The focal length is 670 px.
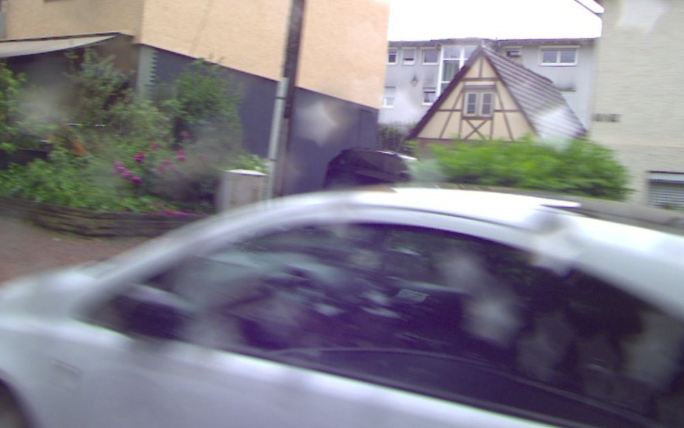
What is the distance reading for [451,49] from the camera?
129ft

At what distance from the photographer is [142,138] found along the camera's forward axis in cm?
1215

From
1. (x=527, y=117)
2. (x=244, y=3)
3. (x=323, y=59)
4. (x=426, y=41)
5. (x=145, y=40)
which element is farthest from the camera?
(x=426, y=41)

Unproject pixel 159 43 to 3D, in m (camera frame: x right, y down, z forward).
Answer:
(-4.08, -3.69, 14.96)

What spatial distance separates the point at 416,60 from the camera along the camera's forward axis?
41.1 meters

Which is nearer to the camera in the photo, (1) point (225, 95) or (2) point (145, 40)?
(2) point (145, 40)

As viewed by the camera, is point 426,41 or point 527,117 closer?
point 527,117

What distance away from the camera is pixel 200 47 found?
625 inches

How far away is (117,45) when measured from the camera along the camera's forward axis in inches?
594

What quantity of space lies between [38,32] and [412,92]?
27.2 metres

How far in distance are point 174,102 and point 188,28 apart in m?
2.95

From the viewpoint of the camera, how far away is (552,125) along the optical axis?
24.7m

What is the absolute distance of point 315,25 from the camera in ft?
62.9

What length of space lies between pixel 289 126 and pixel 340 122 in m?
9.32

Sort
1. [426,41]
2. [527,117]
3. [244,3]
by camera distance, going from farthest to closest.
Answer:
[426,41]
[527,117]
[244,3]

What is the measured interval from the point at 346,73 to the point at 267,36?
370 centimetres

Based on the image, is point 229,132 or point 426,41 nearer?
point 229,132

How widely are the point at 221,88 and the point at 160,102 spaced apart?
1322mm

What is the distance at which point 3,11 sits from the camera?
18.0m

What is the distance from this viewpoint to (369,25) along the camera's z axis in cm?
2137

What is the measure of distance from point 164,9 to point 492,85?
43.2ft

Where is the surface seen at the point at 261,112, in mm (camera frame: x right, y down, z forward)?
(-2136, -2620, 17896)

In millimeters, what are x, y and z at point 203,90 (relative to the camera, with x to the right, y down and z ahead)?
(-2897, -2502, 14002)
